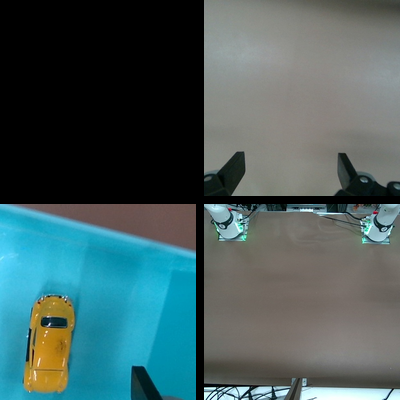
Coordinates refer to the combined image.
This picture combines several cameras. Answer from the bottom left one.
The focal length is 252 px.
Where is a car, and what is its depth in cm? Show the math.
Position in the image: (50, 345)
Endpoints: (43, 392), (55, 295)
Apparent size = √((55 − 43)² + (392 − 295)²) = 98 px
Physical size ≈ 9.3 cm
Depth = focal length × physical size ÷ apparent size = 252 × 9.3 ÷ 98 = 23.9 cm
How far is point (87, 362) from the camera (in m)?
0.285
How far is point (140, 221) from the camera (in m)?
0.272
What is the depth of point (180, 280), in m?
0.272
